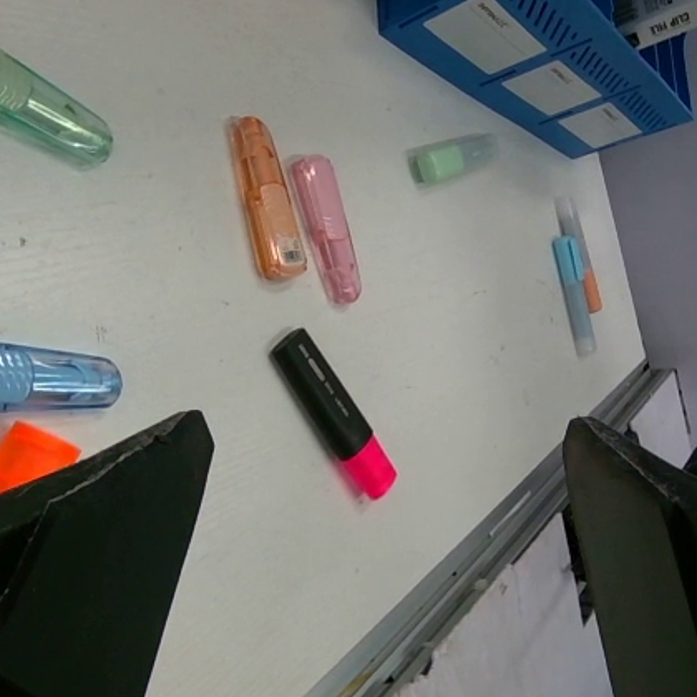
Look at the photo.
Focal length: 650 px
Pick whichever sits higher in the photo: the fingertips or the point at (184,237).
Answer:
The point at (184,237).
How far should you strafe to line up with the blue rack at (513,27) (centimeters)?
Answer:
Right 7.6 cm.
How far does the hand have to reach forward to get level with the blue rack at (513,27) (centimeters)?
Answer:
Approx. 37.7 cm.
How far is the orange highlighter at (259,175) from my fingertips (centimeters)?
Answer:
Approx. 22.6 cm.
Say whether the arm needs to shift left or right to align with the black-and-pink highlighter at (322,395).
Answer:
Left.
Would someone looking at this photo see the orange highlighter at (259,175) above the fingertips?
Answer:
Yes.
